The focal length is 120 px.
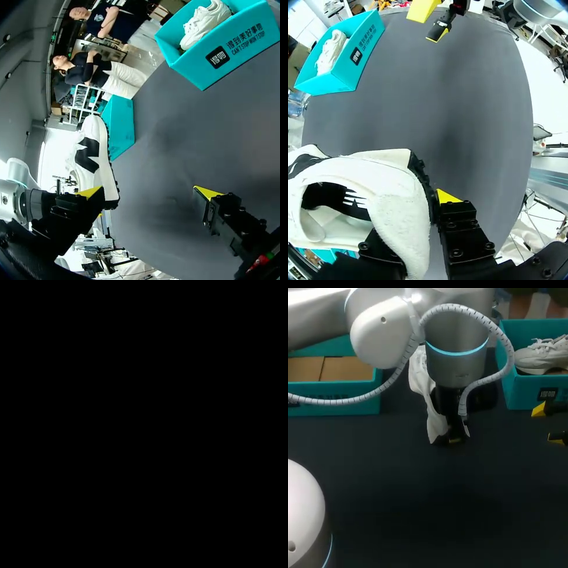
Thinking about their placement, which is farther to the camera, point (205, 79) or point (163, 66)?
point (163, 66)

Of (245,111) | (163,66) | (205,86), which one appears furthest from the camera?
(163,66)

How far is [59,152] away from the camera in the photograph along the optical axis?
3.847 m

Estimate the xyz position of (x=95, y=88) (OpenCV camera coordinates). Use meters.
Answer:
(-1.312, -1.514, 3.223)

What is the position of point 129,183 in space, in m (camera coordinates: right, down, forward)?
(-0.056, 0.230, 0.621)

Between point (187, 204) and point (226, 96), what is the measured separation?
0.322 meters

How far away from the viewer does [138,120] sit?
643 mm

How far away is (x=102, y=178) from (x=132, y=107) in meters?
0.557

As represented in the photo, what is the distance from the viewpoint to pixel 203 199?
0.073m

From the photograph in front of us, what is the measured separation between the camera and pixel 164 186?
1.319 ft

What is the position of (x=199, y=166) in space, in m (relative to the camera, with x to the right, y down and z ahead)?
(0.161, 0.072, 0.299)

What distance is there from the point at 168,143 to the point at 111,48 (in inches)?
216.89

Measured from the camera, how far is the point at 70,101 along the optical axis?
11.129ft

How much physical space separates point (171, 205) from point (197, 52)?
1.455 ft

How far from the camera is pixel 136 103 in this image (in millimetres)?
705

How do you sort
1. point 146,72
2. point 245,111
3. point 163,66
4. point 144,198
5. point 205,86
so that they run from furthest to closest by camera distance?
1. point 146,72
2. point 163,66
3. point 144,198
4. point 205,86
5. point 245,111

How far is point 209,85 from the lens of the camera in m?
0.297

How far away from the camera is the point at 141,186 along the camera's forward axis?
1.722ft

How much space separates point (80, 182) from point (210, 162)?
1.032ft

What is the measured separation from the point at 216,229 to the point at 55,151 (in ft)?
16.346

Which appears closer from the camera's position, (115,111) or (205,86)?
(205,86)

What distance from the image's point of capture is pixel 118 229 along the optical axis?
2.242 feet
